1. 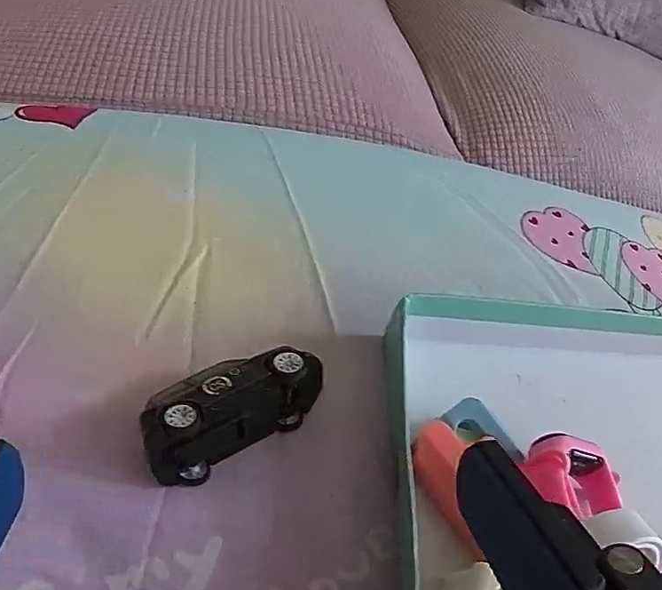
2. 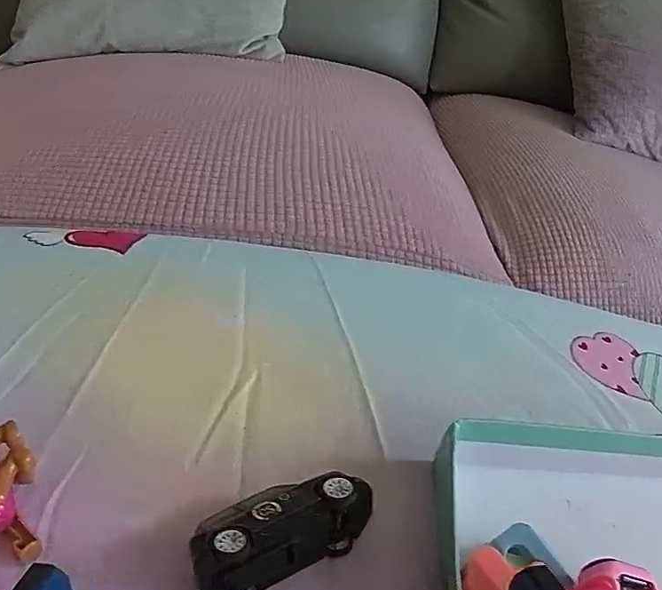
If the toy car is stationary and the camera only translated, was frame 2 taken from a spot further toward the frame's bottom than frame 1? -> no
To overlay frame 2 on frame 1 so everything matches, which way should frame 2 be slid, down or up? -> up
